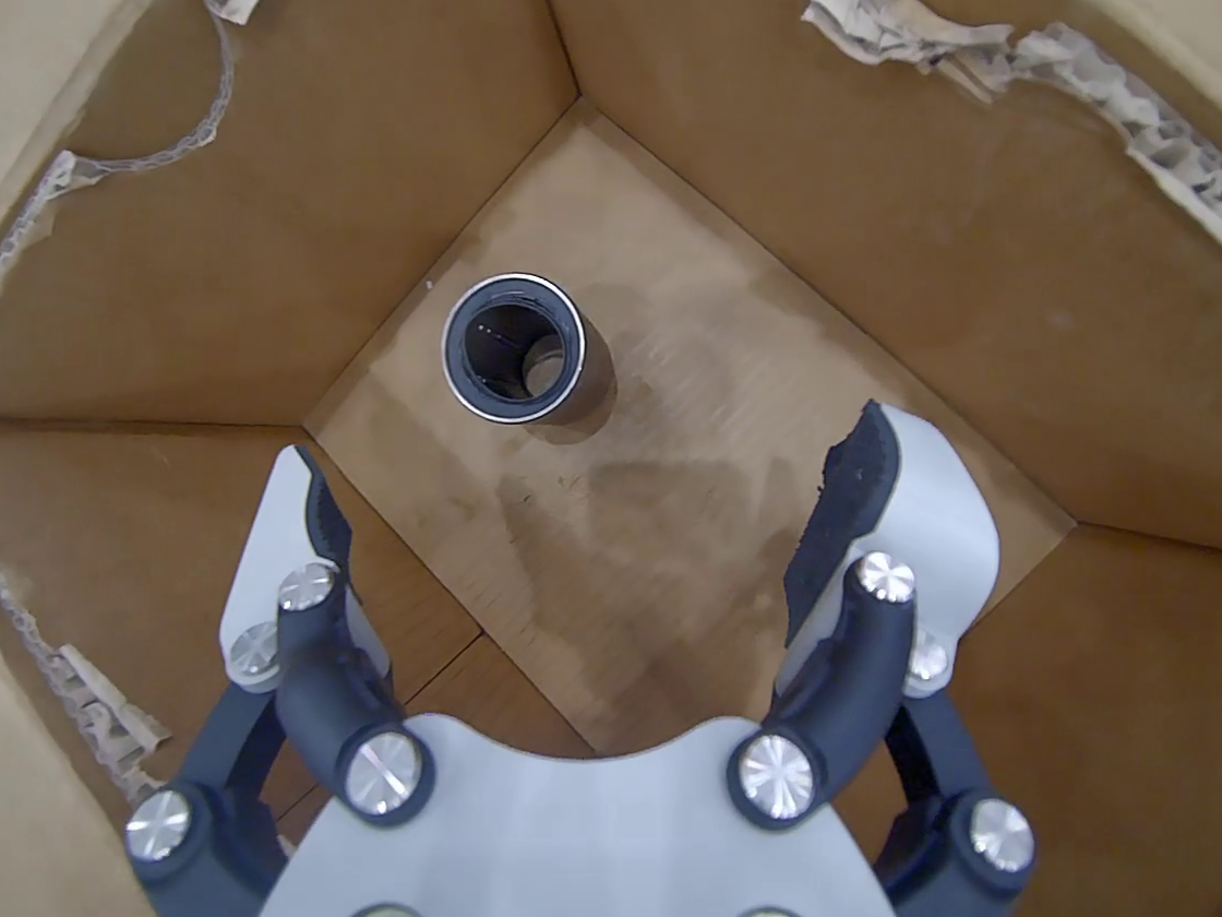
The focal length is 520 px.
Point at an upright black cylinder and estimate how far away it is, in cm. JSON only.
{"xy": [515, 365], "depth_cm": 22.6}
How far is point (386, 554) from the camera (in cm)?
23.4
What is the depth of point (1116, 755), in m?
0.119
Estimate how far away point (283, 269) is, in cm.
18.6
